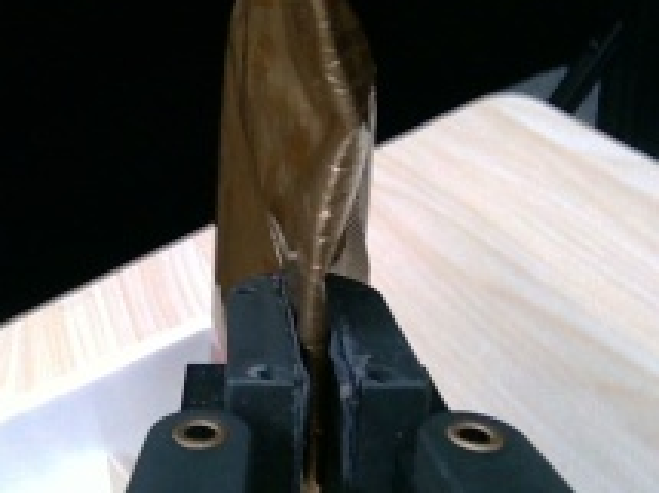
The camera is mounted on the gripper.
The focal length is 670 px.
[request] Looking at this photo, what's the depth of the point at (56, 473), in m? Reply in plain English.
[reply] The z-distance from the camera to the point at (56, 473) is 0.208 metres.
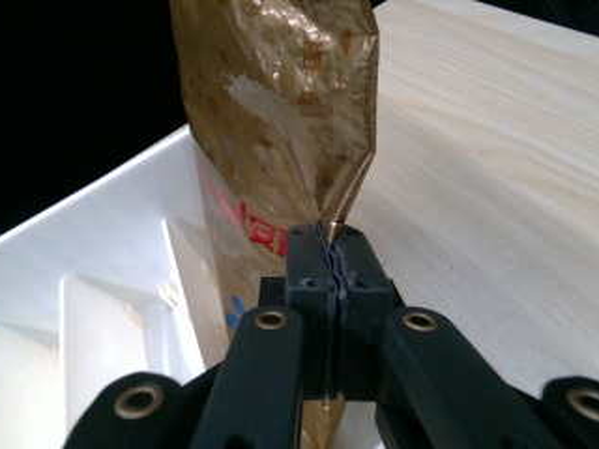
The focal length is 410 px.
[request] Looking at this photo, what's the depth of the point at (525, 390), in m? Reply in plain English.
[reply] The z-distance from the camera to the point at (525, 390) is 0.165 metres.
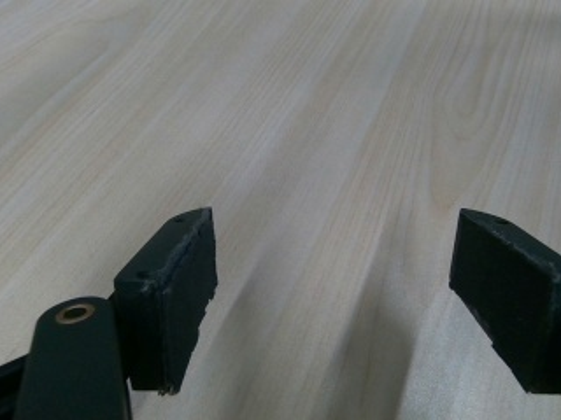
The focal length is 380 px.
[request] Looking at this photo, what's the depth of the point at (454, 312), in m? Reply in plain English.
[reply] The z-distance from the camera to the point at (454, 312) is 0.122 metres.
